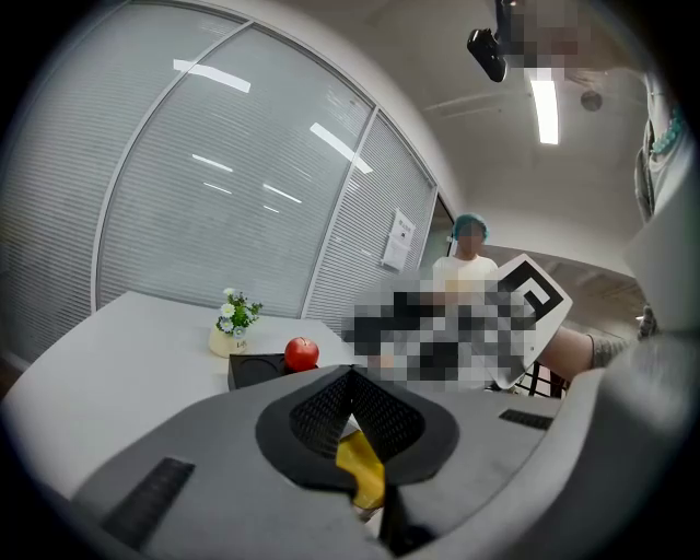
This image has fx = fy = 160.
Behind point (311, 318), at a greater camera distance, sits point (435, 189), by 0.66 m.
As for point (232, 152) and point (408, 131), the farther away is point (408, 131).
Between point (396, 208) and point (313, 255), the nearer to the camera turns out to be point (313, 255).
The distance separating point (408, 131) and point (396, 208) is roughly 0.87 m.
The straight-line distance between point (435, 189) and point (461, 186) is 1.08 m.
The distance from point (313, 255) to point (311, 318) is 0.40 m.
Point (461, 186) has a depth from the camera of 2.21 m.
